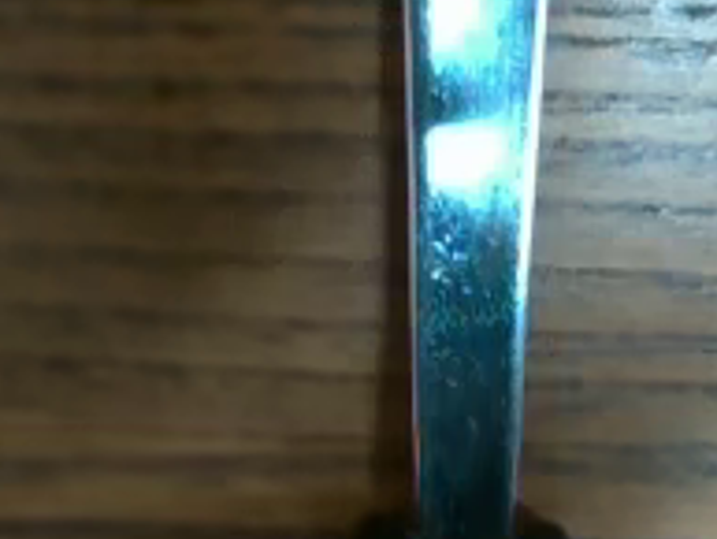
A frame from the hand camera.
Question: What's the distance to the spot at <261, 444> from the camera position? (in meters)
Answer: 0.097 m

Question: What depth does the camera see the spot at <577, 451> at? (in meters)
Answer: 0.095 m

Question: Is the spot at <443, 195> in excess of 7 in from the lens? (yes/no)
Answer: No

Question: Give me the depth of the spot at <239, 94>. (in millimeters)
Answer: 89 mm

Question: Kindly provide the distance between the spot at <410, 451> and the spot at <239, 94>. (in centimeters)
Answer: 3.1 cm

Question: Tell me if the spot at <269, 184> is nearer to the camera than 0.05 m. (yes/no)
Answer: No

